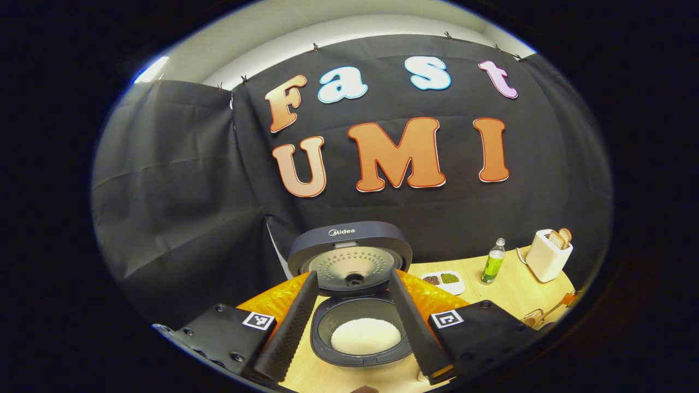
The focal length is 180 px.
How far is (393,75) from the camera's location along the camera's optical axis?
559 mm

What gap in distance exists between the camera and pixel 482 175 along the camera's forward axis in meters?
0.53

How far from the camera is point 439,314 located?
63mm

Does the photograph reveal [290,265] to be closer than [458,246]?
Yes

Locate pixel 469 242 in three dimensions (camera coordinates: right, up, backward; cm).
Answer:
(52.2, -21.5, -59.9)

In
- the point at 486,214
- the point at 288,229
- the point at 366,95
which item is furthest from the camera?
the point at 288,229

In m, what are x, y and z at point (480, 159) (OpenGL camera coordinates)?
(0.515, 0.169, -0.520)

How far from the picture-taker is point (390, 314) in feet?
1.12

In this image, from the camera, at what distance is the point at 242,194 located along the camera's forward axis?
0.89m

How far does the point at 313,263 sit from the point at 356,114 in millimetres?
643

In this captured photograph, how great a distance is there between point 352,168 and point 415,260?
546 mm

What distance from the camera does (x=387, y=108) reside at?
60.1 cm

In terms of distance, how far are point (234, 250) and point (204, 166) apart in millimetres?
518

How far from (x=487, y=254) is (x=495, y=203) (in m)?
0.27

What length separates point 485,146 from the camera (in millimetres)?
495

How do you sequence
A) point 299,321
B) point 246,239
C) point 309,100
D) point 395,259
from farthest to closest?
point 246,239
point 309,100
point 395,259
point 299,321

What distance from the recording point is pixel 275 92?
0.76 m

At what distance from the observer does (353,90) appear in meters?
0.63

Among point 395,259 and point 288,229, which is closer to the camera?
point 395,259

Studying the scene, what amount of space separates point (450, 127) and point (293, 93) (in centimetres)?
76.6

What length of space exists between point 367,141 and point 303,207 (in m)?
0.49

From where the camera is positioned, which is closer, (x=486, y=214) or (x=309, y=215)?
(x=486, y=214)

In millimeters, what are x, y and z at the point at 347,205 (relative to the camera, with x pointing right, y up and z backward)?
(-5, -37, -762)
